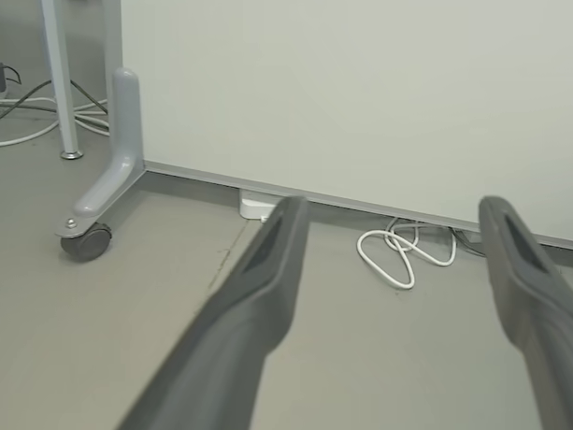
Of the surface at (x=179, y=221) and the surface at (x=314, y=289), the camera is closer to the surface at (x=314, y=289).
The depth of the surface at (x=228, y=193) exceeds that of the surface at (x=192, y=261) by 0.16 m.
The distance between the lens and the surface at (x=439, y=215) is 0.84 m.
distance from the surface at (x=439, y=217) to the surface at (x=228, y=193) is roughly 0.43 m
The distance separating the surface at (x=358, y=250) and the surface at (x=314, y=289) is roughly 0.13 m.
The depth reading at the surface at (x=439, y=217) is 0.84 m.
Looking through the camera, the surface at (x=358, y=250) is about 0.86 m away.
